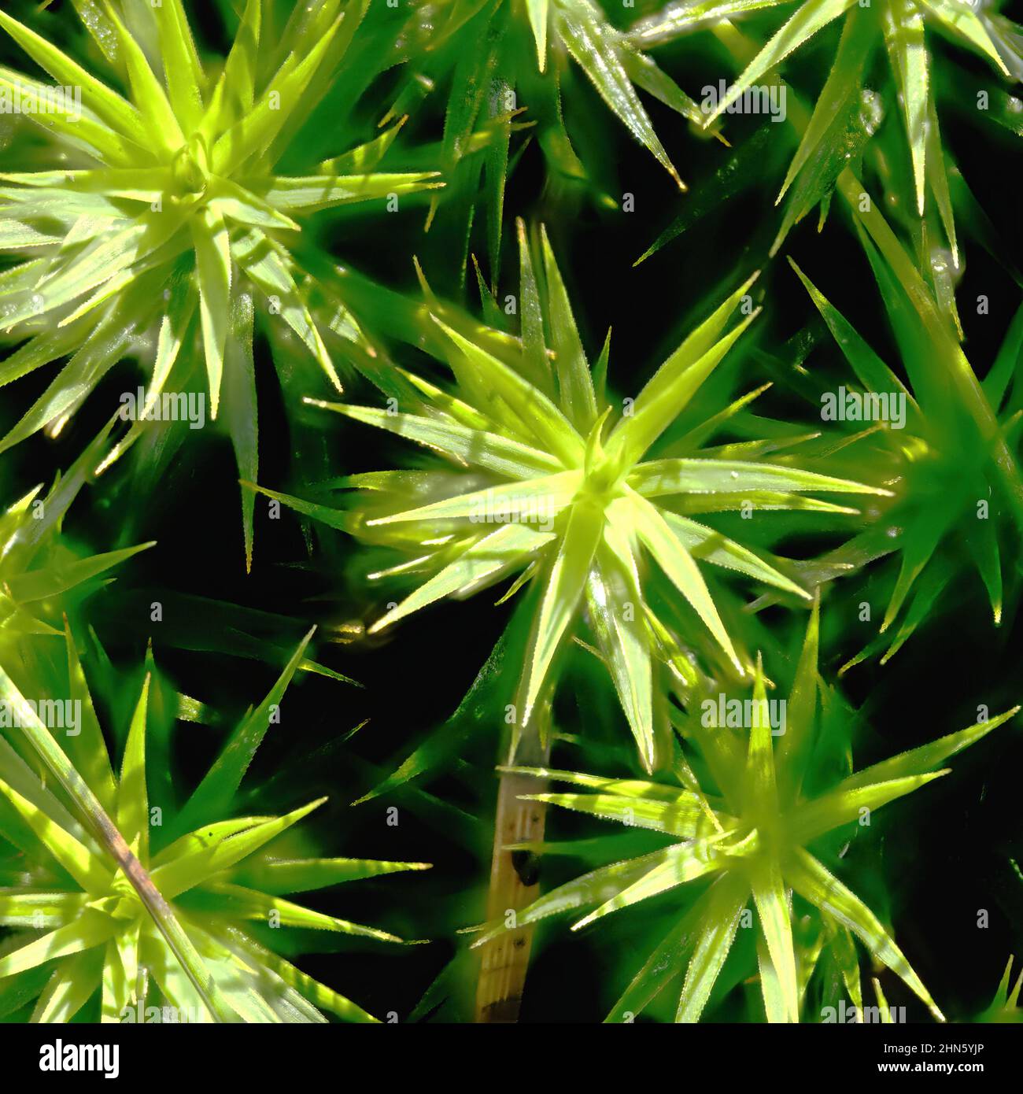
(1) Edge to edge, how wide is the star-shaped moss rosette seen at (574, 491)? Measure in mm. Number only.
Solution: 15
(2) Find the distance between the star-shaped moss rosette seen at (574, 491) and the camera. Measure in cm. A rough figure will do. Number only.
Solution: 4
